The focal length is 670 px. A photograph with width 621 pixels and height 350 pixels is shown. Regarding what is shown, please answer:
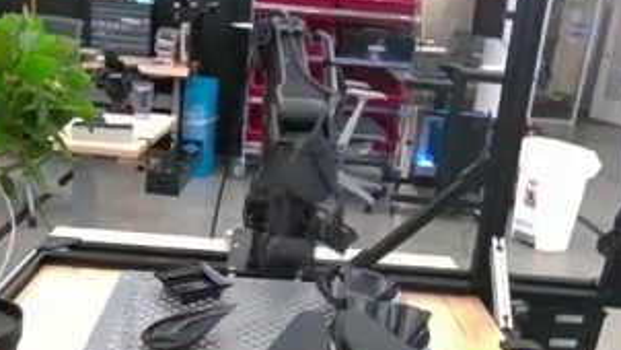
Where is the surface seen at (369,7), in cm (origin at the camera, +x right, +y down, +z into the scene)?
(39.6, -115.3, 476.3)

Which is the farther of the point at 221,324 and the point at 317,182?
the point at 317,182

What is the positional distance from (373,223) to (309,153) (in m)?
2.995

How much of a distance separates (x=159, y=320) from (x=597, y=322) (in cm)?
83.2

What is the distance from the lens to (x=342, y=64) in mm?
4622

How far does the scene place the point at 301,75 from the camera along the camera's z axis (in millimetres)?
933

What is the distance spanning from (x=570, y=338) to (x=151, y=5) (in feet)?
13.657

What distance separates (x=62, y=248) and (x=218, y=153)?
3653 millimetres

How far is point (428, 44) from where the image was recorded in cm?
488.0

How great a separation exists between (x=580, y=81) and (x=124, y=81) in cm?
381.4

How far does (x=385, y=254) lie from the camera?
43.82 inches

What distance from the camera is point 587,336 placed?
1152 millimetres

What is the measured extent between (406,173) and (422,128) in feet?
1.029

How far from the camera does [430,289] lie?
1.130 meters

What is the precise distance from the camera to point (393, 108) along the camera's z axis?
14.658ft

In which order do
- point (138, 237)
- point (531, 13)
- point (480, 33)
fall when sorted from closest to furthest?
point (531, 13), point (138, 237), point (480, 33)

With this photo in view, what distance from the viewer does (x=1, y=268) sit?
2956 millimetres

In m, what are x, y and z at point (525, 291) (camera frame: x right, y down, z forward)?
(0.362, 0.198, 1.134)

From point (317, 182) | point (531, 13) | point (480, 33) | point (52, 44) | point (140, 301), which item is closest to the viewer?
point (52, 44)

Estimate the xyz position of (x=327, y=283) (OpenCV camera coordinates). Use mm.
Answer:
(19, 126, 766)

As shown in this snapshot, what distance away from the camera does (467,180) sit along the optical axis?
3.584 ft

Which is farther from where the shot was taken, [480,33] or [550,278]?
[480,33]
